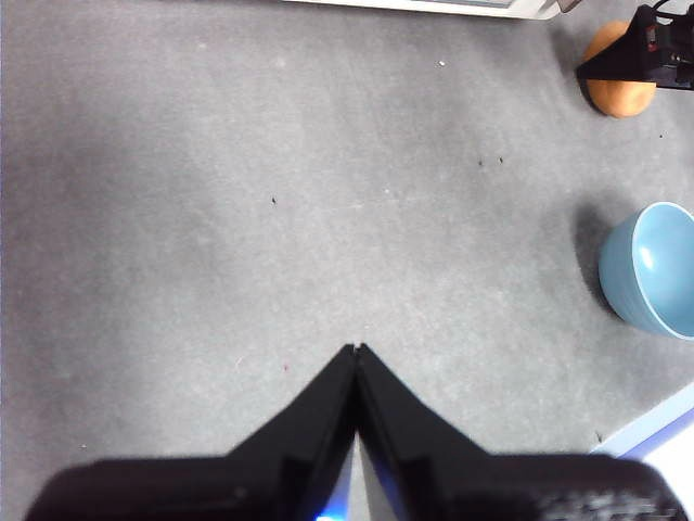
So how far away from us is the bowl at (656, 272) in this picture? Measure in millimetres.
The camera sees the bowl at (656, 272) at a depth of 473 mm.
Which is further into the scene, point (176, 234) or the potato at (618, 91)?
Of point (176, 234) and the potato at (618, 91), the one sitting further away is the potato at (618, 91).
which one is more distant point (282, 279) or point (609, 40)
Of point (282, 279) and point (609, 40), the more remote from the camera is point (609, 40).
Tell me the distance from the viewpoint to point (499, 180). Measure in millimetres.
The estimated depth of point (499, 180) from the camera is 429 mm.
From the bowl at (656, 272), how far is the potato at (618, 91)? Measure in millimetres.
Taking depth into account, the bowl at (656, 272) and the potato at (618, 91) are 177 mm apart.
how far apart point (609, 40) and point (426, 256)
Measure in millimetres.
Point (609, 40) and point (426, 256) are 298 mm apart.
